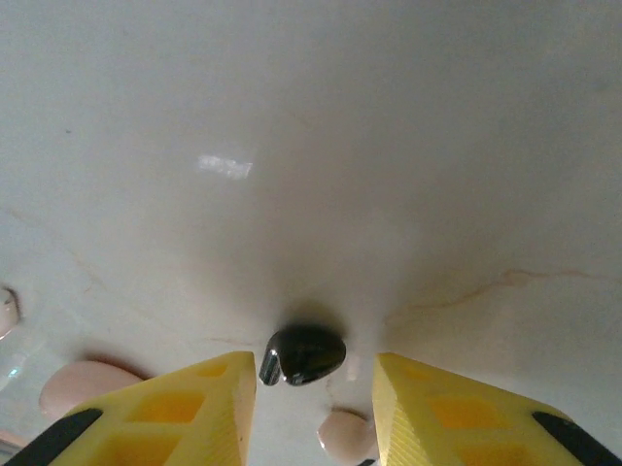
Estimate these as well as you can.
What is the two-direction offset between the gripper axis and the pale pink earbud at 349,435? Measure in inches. 0.4 inches to the right and 1.3 inches down.
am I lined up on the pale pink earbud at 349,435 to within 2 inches Yes.
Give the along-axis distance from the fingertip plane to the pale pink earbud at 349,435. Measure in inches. About 0.2 inches.
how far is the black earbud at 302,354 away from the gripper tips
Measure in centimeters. About 0.6 centimeters.
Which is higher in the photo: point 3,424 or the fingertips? The fingertips.
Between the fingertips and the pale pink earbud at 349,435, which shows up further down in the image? The pale pink earbud at 349,435.
